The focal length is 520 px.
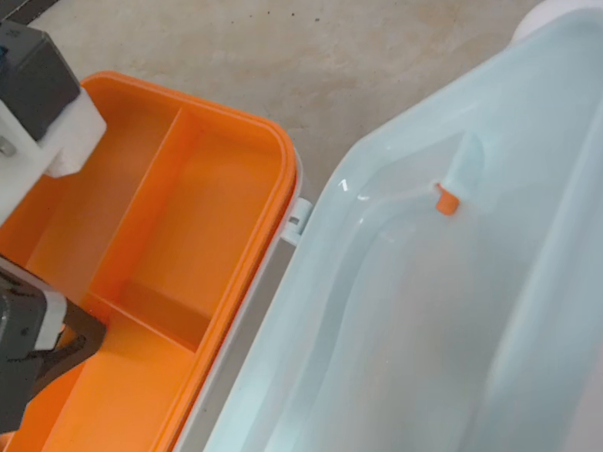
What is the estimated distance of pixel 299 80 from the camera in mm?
415

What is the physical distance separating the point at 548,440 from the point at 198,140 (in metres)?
0.23

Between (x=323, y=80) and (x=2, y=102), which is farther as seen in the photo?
(x=323, y=80)

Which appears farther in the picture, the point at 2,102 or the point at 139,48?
the point at 139,48

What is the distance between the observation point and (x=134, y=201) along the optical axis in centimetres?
27.7

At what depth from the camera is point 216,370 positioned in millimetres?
229

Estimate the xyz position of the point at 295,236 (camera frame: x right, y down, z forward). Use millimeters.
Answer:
(-3, 5, 239)

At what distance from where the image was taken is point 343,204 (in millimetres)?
228

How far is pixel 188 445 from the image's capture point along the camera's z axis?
24.5 cm

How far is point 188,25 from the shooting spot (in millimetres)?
468

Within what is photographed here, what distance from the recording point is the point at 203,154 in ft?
0.94

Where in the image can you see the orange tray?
(232, 230)

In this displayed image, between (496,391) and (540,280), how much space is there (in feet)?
0.07

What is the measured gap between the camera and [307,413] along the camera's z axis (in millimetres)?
214

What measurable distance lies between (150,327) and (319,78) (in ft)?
0.77

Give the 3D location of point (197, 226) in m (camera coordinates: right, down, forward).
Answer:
(-0.056, 0.001, 0.275)

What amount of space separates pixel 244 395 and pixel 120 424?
0.262ft

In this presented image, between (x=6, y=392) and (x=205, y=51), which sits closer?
(x=6, y=392)
